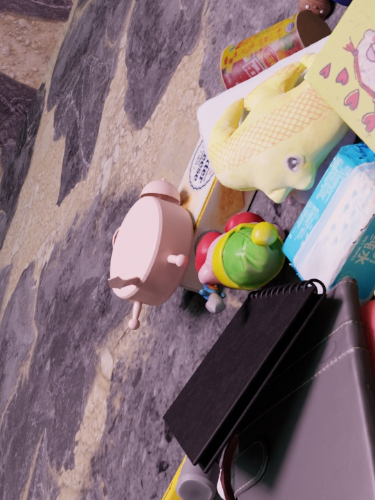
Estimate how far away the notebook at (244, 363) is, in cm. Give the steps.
Edge pixels: (314, 280), (193, 464)
Actual size: about 20.3 cm
Size in the image = sqrt((314 - 193)^2 + (464 - 280)^2) = 220 px
Focal length: about 640 px
Distance = focal length * actual size / size in the image = 640 * 20.3 / 220 = 59.1 cm
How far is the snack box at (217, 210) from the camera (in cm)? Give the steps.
Edge pixels: (200, 138), (193, 291)
Actual size: about 19.7 cm
Size in the image = sqrt((200 - 193)^2 + (291 - 138)^2) = 153 px
Distance = focal length * actual size / size in the image = 640 * 19.7 / 153 = 82.4 cm
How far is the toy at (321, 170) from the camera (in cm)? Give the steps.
Edge pixels: (356, 135), (292, 203)
Actual size: about 9.4 cm
Size in the image = sqrt((356 - 292)^2 + (203 - 135)^2) = 93 px
Distance = focal length * actual size / size in the image = 640 * 9.4 / 93 = 64.7 cm
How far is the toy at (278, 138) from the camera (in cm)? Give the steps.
Edge pixels: (215, 176), (335, 111)
Actual size: about 13.2 cm
Size in the image = sqrt((335 - 215)^2 + (176 - 111)^2) = 136 px
Distance = focal length * actual size / size in the image = 640 * 13.2 / 136 = 62.1 cm
